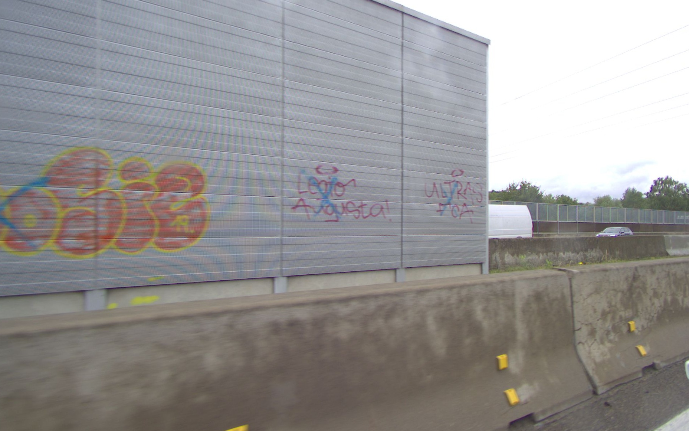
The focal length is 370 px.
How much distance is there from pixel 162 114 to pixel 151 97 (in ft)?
0.64

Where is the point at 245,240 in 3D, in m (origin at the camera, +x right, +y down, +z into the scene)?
(-1.23, 0.30, 4.56)

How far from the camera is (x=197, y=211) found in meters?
4.30

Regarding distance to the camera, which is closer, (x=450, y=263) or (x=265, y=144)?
(x=265, y=144)

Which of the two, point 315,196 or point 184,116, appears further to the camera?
point 315,196

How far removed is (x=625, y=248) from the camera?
15271 millimetres

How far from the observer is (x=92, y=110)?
3.80 meters

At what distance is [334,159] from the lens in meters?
5.22

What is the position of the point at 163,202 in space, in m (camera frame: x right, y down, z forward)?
(-2.02, -0.14, 4.11)

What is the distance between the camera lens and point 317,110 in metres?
5.04

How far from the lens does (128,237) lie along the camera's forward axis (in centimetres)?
395

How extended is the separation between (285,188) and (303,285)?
129 centimetres

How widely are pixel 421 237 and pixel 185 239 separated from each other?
358cm

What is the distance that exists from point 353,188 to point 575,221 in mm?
48907

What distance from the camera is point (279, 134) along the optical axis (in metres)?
4.78

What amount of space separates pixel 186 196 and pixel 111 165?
30.9 inches

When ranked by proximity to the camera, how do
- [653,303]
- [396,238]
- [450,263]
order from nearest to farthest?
[653,303]
[396,238]
[450,263]

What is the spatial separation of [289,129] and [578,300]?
374cm

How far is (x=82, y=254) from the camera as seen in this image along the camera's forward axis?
148 inches

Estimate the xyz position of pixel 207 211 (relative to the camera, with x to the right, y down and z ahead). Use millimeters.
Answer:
(-1614, -39, 4348)

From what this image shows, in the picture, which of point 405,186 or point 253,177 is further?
point 405,186

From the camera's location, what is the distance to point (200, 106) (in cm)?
432

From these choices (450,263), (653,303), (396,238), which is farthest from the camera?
(450,263)
